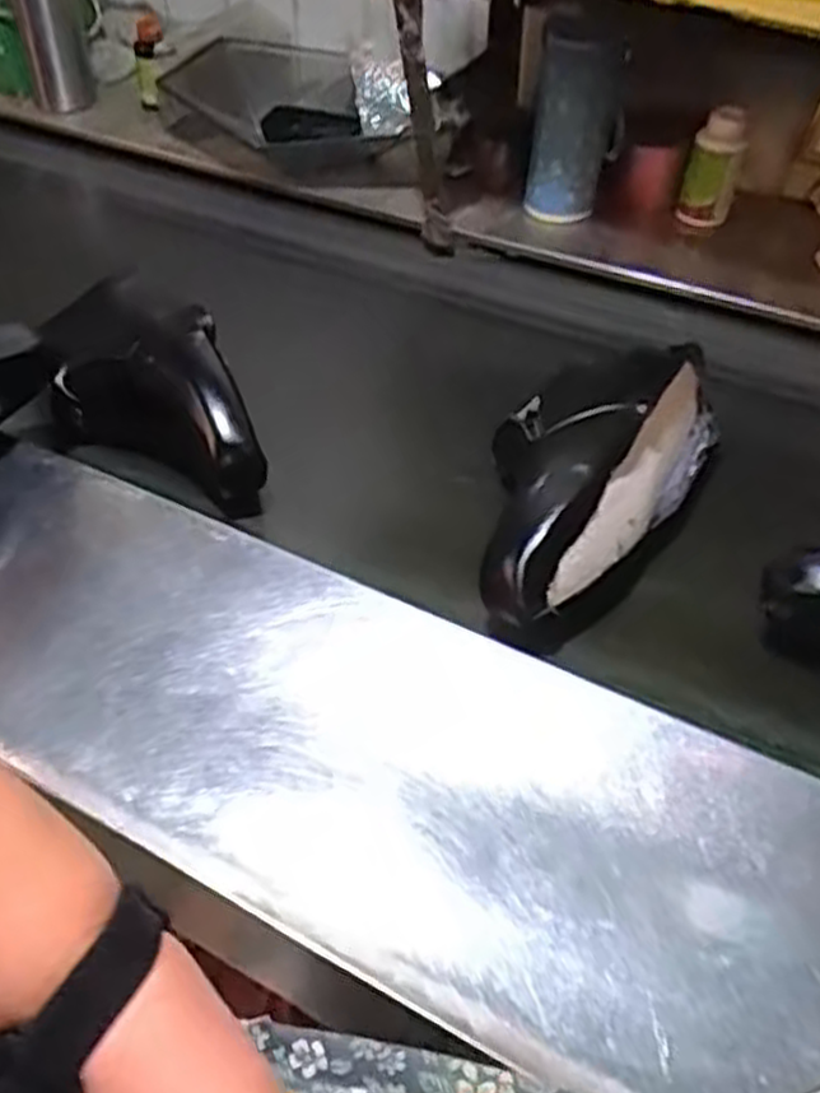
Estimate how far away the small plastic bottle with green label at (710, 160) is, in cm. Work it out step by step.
Edges: (728, 105), (697, 229)
Real size parallel to the image plane: about 12.5 cm
Size in the image = sqrt((728 - 697)^2 + (229 - 105)^2) = 128 px
Focal length: about 960 px
Depth = focal length * real size / size in the image = 960 * 12.5 / 128 = 93.8 cm
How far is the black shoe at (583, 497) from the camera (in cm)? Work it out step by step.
Edges: (690, 343), (503, 638)
Real size parallel to the image plane: about 25.3 cm
Size in the image = sqrt((690 - 503)^2 + (638 - 343)^2) = 349 px
Depth = focal length * real size / size in the image = 960 * 25.3 / 349 = 69.6 cm
